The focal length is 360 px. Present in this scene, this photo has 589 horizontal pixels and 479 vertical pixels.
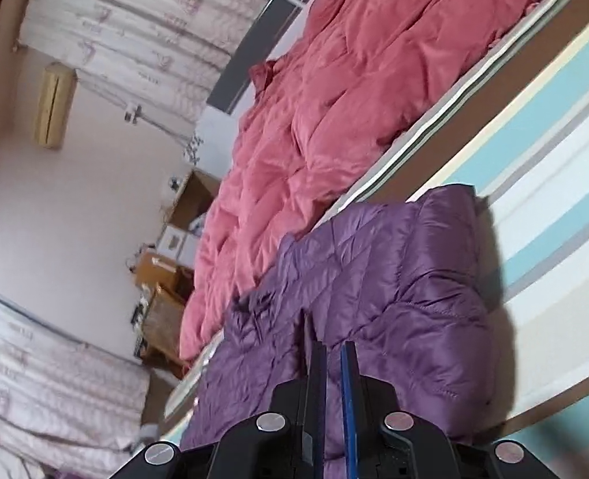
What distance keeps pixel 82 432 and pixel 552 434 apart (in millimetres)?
2112

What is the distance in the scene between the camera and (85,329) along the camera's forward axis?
205.0 centimetres

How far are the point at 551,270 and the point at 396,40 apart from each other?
554 mm

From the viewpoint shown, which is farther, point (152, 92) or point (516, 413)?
point (152, 92)

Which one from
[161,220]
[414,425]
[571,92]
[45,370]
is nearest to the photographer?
[414,425]

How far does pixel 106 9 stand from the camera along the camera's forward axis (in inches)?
71.94

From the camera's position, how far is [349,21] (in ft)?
2.791

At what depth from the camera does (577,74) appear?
0.176 m

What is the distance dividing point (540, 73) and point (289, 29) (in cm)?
210.5

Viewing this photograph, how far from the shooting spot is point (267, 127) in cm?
117.5

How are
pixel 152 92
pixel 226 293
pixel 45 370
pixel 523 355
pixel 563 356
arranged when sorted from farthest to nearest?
pixel 152 92 > pixel 45 370 > pixel 226 293 > pixel 523 355 > pixel 563 356

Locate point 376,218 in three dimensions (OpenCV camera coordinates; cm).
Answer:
(6.7, -1.8, 28.7)

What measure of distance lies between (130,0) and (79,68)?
69.7cm

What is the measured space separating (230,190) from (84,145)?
2.353 m

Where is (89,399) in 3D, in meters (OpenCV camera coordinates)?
(-1.224, 0.887, 1.657)

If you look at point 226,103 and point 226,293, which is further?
point 226,103

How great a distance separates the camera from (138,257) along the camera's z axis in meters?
2.606

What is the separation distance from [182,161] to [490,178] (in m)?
2.823

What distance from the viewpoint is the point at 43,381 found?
1.540 metres

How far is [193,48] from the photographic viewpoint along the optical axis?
209.1 cm

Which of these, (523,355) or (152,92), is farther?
(152,92)

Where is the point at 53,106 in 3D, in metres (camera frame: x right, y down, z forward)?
(-2.033, -1.133, 2.302)

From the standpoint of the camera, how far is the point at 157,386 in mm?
2096
